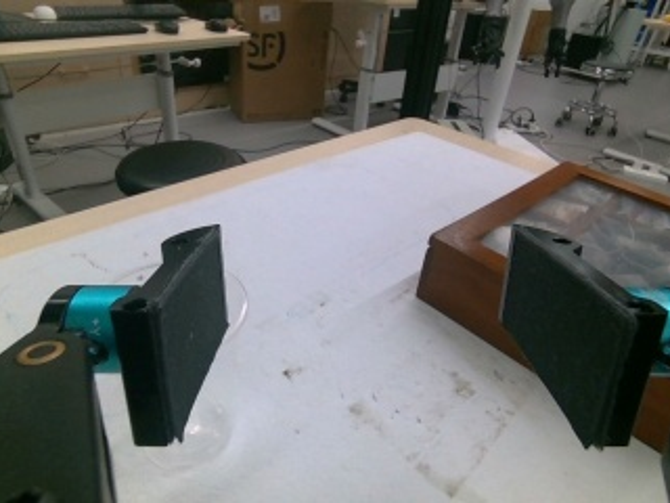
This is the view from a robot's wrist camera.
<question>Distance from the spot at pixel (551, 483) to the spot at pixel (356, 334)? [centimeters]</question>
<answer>~15.0 cm</answer>
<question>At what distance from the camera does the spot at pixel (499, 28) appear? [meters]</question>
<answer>~2.110 m</answer>
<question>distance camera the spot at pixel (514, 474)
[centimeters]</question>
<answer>~25.6 cm</answer>
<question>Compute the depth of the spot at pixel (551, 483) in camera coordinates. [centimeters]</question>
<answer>~25.4 cm</answer>
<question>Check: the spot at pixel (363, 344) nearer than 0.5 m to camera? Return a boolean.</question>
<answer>true</answer>
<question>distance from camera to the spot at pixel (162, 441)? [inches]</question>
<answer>~3.1 in</answer>
